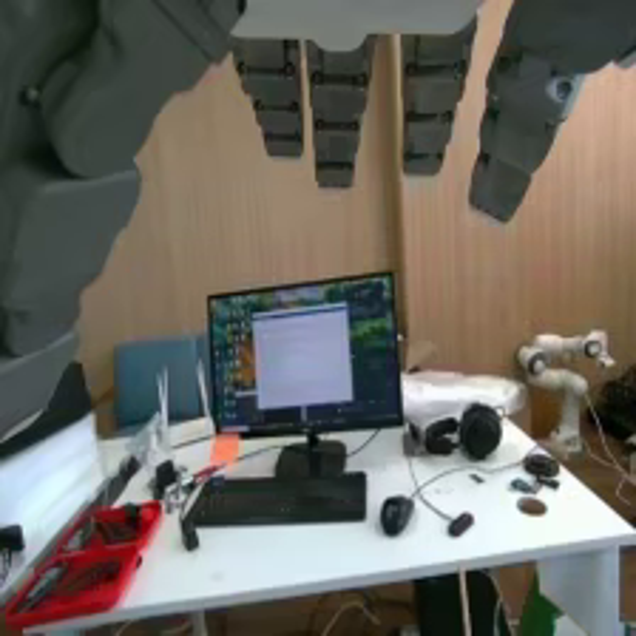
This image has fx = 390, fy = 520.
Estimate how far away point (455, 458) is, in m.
1.07
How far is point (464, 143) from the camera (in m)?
2.58
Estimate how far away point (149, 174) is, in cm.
280.0
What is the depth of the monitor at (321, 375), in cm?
112.5
